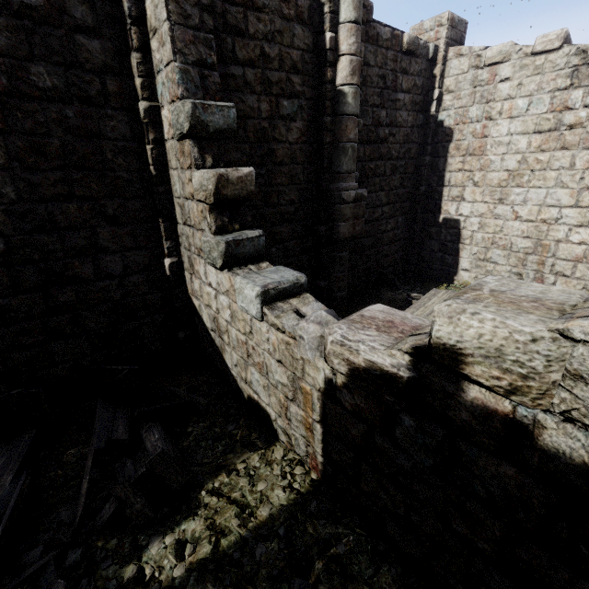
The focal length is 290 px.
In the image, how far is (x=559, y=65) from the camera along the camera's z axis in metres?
7.58

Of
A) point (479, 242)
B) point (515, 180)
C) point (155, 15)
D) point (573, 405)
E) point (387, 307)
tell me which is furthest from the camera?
point (479, 242)

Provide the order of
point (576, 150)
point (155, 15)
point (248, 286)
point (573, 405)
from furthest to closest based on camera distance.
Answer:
point (576, 150)
point (155, 15)
point (248, 286)
point (573, 405)

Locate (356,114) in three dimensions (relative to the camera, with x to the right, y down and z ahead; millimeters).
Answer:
(1572, -4553, 7453)

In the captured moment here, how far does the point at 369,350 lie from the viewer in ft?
8.17

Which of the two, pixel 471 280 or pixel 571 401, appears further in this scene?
pixel 471 280

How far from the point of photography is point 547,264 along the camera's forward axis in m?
8.73

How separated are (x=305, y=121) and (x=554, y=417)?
7.62 meters

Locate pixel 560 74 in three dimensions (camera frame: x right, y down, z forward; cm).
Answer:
(685, -569, 760)

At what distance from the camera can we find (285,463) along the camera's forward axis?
4.00m

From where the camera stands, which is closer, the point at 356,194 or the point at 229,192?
the point at 229,192

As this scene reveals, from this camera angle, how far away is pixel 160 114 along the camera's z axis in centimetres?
507

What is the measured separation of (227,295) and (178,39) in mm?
3753

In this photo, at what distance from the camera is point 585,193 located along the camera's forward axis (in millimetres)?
7746

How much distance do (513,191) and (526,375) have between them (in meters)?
9.73

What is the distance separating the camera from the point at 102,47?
4.62 meters

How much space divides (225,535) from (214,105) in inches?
221

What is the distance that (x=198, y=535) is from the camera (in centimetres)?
326

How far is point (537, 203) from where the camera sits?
28.1ft

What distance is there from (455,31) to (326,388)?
12230 millimetres

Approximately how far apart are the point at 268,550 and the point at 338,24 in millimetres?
9739

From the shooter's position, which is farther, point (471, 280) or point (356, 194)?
point (471, 280)

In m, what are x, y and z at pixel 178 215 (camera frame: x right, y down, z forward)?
(-2.21, -1.49, 5.59)
